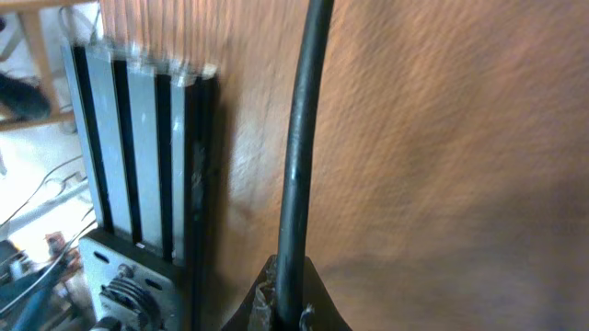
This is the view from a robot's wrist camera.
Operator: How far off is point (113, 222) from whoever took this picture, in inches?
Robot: roughly 6.4 in
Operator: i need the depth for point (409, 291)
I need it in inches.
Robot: roughly 5.4 in
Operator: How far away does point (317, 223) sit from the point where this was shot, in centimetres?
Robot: roughly 14.0 cm
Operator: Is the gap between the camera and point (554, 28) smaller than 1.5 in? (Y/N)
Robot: N
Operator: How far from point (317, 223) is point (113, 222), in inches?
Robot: roughly 4.4 in
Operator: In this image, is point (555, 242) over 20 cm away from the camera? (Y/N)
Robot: N
